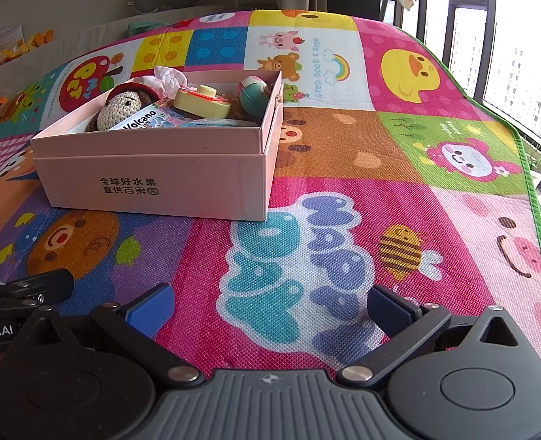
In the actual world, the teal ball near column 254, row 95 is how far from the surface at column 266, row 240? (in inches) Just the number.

6.1

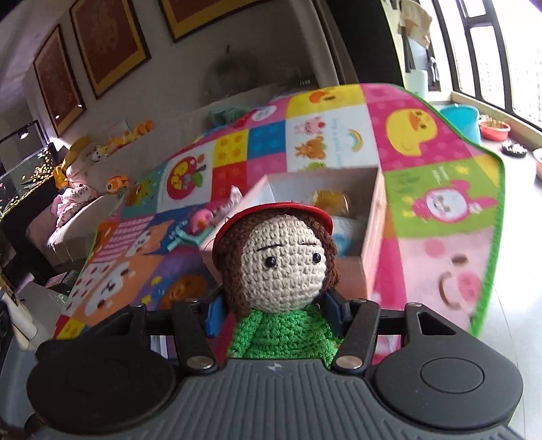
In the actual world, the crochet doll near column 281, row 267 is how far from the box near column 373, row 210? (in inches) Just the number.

7.2

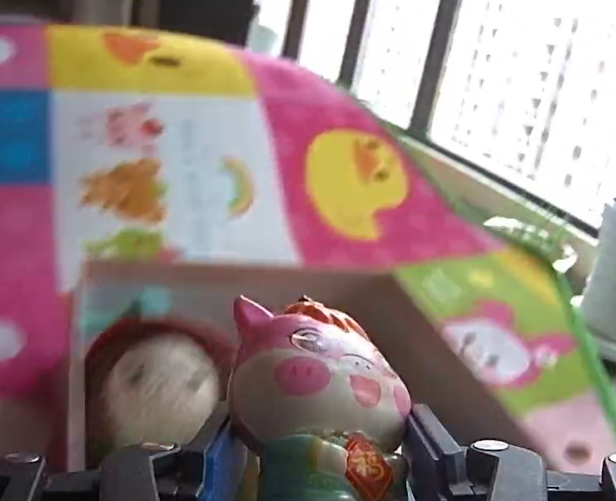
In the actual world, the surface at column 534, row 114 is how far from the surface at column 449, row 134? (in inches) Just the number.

19.0

